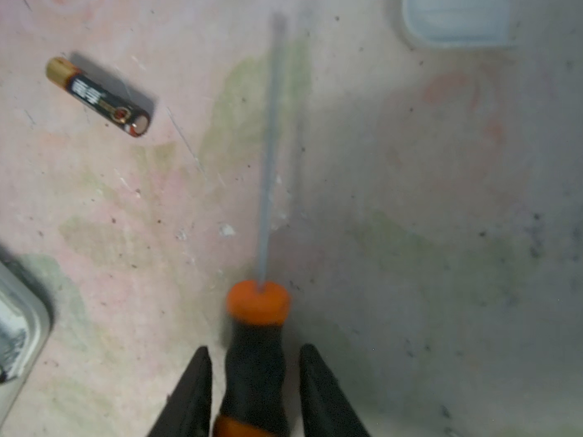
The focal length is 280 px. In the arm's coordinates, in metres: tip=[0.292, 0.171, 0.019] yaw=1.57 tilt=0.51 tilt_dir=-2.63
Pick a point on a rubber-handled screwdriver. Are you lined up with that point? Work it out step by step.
Rubber-handled screwdriver: at (251, 415)
Where the gripper would land: (248, 361)
Gap right in the image: about 0.004 m
Gap up in the image: about -0.007 m
Image right, in the arm's axes = (cos(yaw), sin(yaw)) = (cos(1.57), sin(1.57)) = (0.001, 1.000)
Image up, in the arm's axes = (-sin(yaw), cos(yaw)) = (-1.000, 0.001)
Move = gap right * image right + gap up * image up = 0.004 * (0.001, 1.000) + (-0.007) * (-1.000, 0.001) = (0.007, 0.004) m
New position = tip + move = (0.292, 0.171) + (0.007, 0.004) = (0.299, 0.175) m
Distance to move = sqrt(0.007^2 + 0.004^2) = 0.008 m
Lined up (within 0.02 m)? 0.008 < 0.02, so yes
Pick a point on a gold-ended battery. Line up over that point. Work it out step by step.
Gold-ended battery: at (119, 110)
Where the gripper would land: (248, 361)
Gap right in the image: about -0.047 m
Gap up in the image: about 0.081 m
Image right, in the arm's axes = (cos(yaw), sin(yaw)) = (cos(1.57), sin(1.57)) = (0.001, 1.000)
Image up, in the arm's axes = (-sin(yaw), cos(yaw)) = (-1.000, 0.001)
Move = gap right * image right + gap up * image up = -0.047 * (0.001, 1.000) + 0.081 * (-1.000, 0.001) = (-0.081, -0.047) m
New position = tip + move = (0.292, 0.171) + (-0.081, -0.047) = (0.211, 0.124) m
Distance to move = sqrt((-0.081)^2 + (-0.047)^2) = 0.094 m
Lined up before the move (within 0.02 m)? 0.094 >= 0.02, so no
